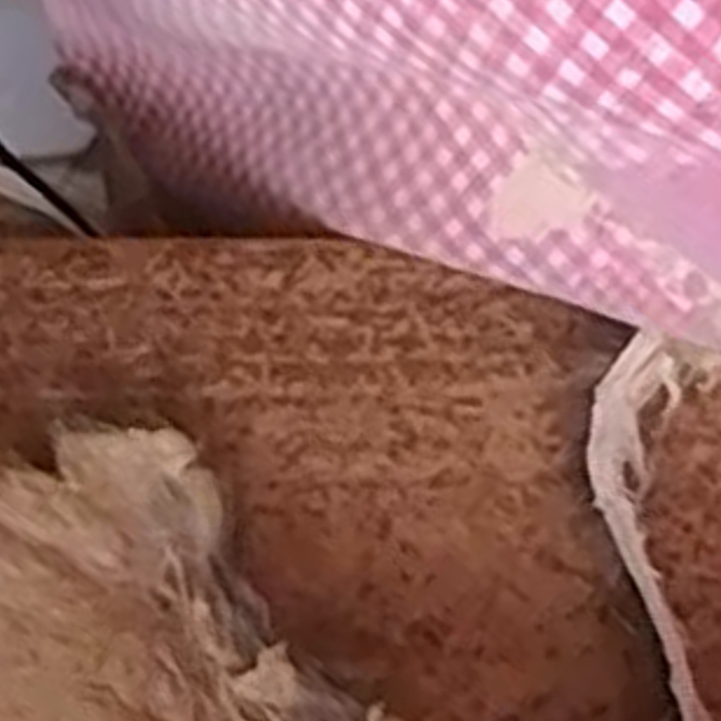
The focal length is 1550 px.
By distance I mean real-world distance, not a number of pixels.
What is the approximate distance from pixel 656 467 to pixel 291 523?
0.06m

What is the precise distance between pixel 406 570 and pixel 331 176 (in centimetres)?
8.0

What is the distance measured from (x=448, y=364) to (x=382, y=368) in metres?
0.01

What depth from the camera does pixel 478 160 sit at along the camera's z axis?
0.27 metres

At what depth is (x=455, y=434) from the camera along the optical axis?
0.27 metres

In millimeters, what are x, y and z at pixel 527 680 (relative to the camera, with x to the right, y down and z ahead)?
(27, 52, 253)

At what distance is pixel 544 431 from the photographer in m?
0.27

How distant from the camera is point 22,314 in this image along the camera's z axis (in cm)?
28.1

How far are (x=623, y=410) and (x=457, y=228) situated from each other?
43 mm

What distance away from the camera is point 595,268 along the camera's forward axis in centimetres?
27.1

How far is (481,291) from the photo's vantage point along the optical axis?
28.7 cm

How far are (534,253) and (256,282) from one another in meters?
0.05

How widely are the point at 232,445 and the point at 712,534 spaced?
0.270 ft

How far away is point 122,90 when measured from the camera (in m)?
0.36

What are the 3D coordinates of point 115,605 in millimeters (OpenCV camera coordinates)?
(-40, 40, 248)

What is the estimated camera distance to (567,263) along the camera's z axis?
27.2 cm

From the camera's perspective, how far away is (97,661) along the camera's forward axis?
24.0 centimetres

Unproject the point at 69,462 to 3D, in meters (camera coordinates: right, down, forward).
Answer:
(-0.049, 0.017, 0.259)
